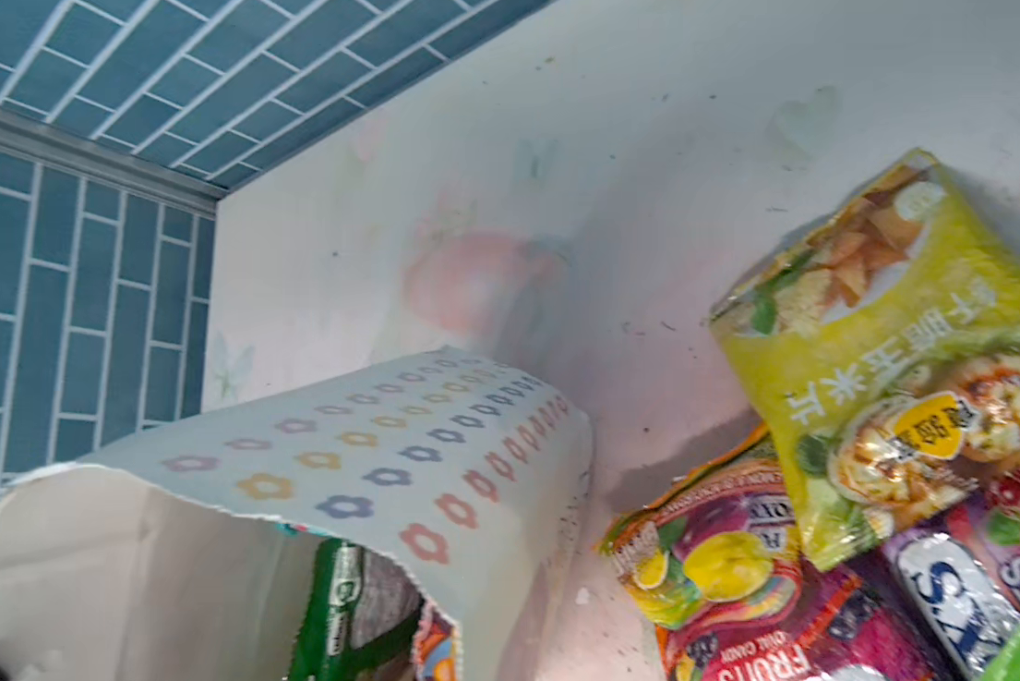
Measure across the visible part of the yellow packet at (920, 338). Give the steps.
True span ≈ 14.4 cm
Endpoints: (853, 197), (988, 480)
Span in pixels = √((988 - 853)² + (480 - 197)²) = 314 px
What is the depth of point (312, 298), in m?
0.631
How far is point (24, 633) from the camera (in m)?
0.200
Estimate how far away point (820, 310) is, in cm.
29.2
